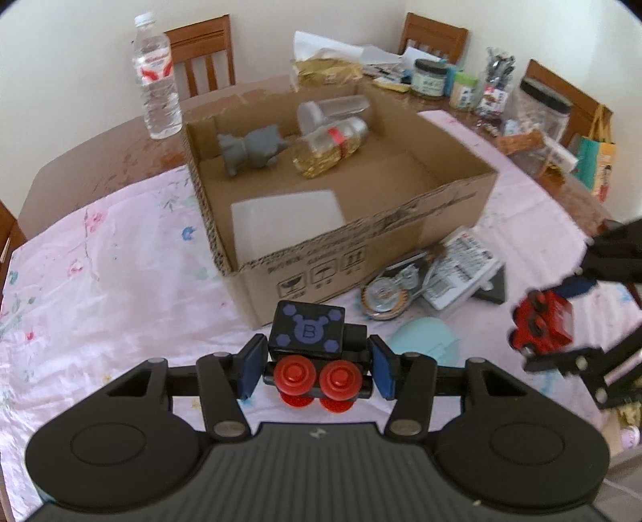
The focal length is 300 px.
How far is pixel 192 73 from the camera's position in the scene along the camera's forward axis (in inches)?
35.97

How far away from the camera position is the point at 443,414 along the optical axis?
0.184 m

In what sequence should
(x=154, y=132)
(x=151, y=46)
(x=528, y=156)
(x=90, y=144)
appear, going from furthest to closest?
(x=90, y=144)
(x=154, y=132)
(x=528, y=156)
(x=151, y=46)

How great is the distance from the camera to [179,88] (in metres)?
0.931

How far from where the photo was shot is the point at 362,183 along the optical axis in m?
0.305

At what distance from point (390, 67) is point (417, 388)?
2.508 ft

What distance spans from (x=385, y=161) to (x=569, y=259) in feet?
0.861

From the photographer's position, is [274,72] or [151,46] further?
[274,72]

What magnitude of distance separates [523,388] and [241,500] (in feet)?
0.255

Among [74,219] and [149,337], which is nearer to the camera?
[149,337]

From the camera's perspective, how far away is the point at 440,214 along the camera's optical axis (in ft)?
0.742

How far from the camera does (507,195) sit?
332 mm

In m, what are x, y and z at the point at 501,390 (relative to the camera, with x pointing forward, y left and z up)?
(0.075, -0.057, -0.037)

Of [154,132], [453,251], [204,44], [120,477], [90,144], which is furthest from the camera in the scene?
[204,44]

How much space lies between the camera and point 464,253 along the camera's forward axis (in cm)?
24.0

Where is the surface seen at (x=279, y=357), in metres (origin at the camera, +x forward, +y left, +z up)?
(0.141, 0.018, -0.043)

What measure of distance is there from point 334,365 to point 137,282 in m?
0.212

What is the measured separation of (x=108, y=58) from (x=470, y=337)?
4.410 ft

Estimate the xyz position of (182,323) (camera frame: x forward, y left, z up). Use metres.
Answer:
(0.224, 0.110, -0.043)

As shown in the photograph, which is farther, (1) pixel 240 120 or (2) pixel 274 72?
(2) pixel 274 72

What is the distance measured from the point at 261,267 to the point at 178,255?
0.142m

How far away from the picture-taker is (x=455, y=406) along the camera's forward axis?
187 mm

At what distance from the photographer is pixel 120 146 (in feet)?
1.364
